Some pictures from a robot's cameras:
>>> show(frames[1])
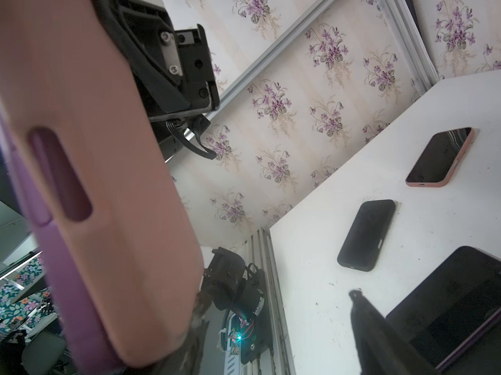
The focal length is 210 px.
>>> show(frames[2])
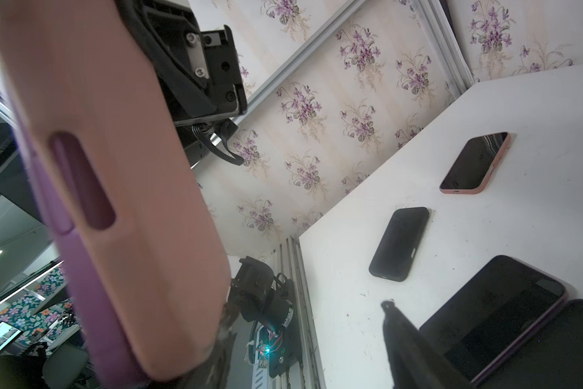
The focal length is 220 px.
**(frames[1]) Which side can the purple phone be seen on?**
Right.

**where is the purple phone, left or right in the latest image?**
Right.

